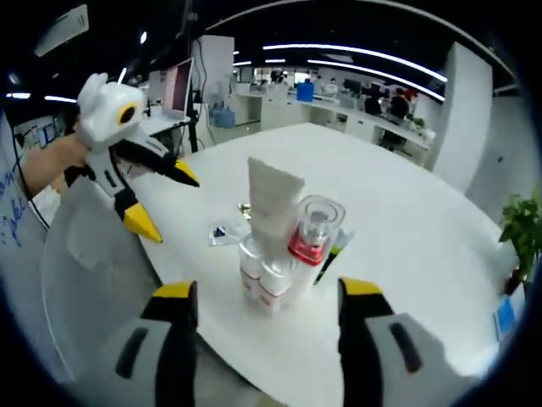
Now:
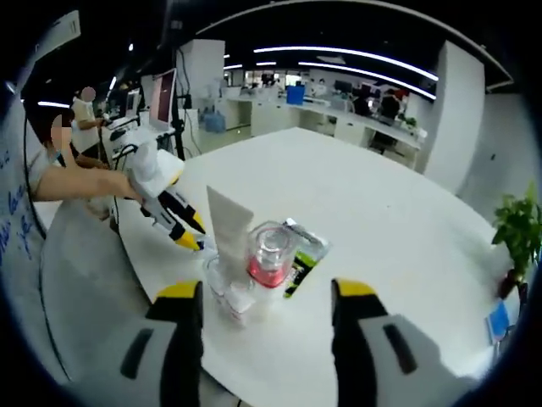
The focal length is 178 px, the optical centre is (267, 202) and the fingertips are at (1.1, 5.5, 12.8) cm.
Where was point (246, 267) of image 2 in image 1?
[287, 244]
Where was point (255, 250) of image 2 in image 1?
[301, 223]
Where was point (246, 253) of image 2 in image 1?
[288, 227]
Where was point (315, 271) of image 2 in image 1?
[338, 260]
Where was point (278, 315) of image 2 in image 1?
[305, 302]
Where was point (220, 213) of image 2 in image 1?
[263, 185]
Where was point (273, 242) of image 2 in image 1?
[318, 215]
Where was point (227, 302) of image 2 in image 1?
[260, 285]
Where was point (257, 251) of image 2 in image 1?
[303, 224]
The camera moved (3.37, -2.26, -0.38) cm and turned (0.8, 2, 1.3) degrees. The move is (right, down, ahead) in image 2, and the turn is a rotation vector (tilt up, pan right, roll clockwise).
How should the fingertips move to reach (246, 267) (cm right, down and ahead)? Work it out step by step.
Same point in image 1: (287, 244)
Lens distortion: small
With the camera's turn undone = (287, 244) rotated by (-0.8, -2, -1.3) degrees = (282, 246)
Disparity in x = 282 - 246 = 36 px
Pixels from centre = 282 - 267 = 15 px
Depth = (focal length · move right - pixels from centre · move ahead) / disparity = (178 · 3.37 - 15 · (-0.38)) / 36 = (599.86 - (-5.7)) / 36 = 605.56 / 36 = 16.8 cm
Right of the camera ≈ -2.2 cm
Down from the camera ≈ 6.5 cm
Offset = (right, down, depth) - fingertips = (-2.2, 6.5, 16.8) - (1.1, 5.5, 12.8) = (-3.3, 1.0, 4.0) cm
If I closed now, would that point be between the fingertips? no
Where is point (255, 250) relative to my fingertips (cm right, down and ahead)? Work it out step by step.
Same point in image 1: (301, 223)
Lens distortion: small
With the camera's turn undone = (301, 223) rotated by (-0.8, -2, -1.3) degrees = (295, 225)
Disparity in x = 295 - 255 = 40 px
Pixels from centre = 295 - 267 = 28 px
Depth = (focal length · move right - pixels from centre · move ahead) / disparity = (178 · 3.37 - 28 · (-0.38)) / 40 = (599.86 - (-10.64)) / 40 = 610.5 / 40 = 15.3 cm
Right of the camera = (x - centre x) · depth / focal length = (255 - 267) · 15.3 / 178 = -1.0 cm
Down from the camera = (y - centre y) · depth / focal length = (250 - 202) · 15.3 / 178 = 4.1 cm
Offset = (right, down, depth) - fingertips = (-1.0, 4.1, 15.3) - (1.1, 5.5, 12.8) = (-2.1, -1.4, 2.5) cm
If I closed now, would that point be between the fingertips? no
